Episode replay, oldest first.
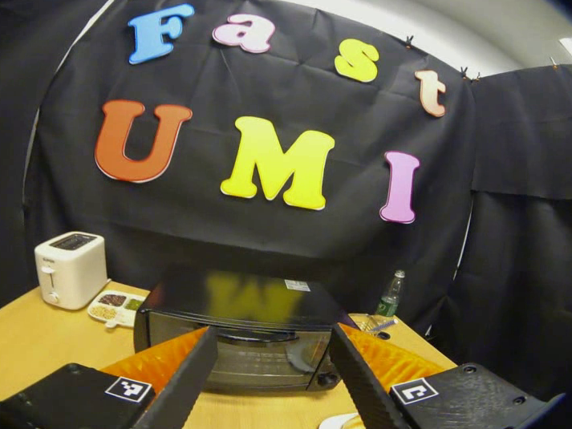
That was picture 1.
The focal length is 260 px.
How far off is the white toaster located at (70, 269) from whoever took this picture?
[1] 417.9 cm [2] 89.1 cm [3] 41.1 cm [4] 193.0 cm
[3]
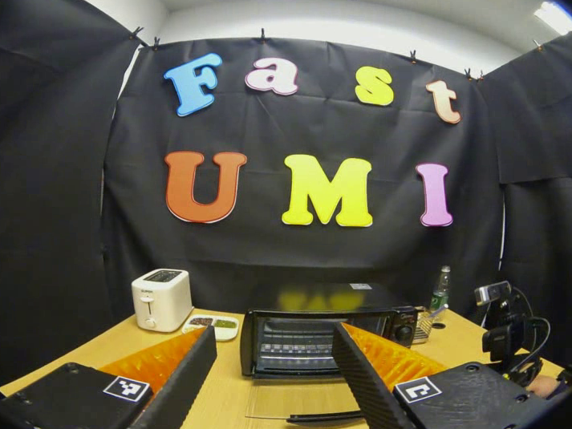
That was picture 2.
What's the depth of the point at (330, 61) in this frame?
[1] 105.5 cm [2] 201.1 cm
[1]
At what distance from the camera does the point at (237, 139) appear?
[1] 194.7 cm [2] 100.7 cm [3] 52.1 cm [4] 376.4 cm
[2]
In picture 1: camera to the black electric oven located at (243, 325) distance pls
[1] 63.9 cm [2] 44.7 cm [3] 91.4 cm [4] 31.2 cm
[4]
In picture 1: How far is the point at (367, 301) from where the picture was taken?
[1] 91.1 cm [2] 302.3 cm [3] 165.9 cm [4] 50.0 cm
[1]
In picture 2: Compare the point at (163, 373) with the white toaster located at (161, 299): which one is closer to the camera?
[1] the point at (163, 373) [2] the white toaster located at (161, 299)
[1]
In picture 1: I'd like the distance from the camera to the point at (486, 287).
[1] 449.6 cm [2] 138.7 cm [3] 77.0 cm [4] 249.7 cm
[3]
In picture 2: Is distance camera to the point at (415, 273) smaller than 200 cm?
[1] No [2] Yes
[2]
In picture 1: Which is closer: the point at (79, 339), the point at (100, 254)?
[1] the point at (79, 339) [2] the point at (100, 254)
[1]
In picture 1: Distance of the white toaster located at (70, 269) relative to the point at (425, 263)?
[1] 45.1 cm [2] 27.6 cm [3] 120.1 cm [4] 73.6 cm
[3]
